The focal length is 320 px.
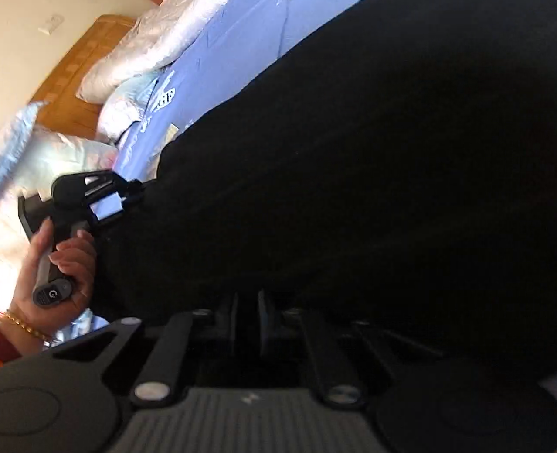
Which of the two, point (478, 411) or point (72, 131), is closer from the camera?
point (478, 411)

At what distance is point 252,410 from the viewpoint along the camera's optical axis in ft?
0.171

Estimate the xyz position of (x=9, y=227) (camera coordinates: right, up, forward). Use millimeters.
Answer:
(-608, -4, 561)

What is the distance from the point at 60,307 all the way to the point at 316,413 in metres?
0.294

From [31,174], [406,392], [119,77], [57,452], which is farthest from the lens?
[119,77]

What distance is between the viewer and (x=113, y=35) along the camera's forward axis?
49.67 inches

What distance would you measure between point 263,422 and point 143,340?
0.148 feet

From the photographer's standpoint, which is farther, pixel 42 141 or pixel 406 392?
pixel 42 141

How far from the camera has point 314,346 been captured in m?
0.077

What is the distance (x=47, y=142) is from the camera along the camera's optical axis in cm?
74.0

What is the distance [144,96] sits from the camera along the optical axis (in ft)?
2.757

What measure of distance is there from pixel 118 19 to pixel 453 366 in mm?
1896

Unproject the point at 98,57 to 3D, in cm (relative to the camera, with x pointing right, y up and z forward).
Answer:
(-79.4, 76.4, 117.5)

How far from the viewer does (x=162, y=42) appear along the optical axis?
33.64 inches

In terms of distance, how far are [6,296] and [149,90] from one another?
683mm

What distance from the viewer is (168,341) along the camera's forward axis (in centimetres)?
7.6

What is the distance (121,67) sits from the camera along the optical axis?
37.35 inches

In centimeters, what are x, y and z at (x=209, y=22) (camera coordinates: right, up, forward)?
(-17.2, 53.7, 73.4)

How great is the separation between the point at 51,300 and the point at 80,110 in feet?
3.632

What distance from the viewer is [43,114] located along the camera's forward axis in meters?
0.957

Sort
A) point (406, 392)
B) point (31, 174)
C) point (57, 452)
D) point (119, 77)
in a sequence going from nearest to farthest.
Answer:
point (57, 452) → point (406, 392) → point (31, 174) → point (119, 77)

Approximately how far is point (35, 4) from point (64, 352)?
197.7 centimetres
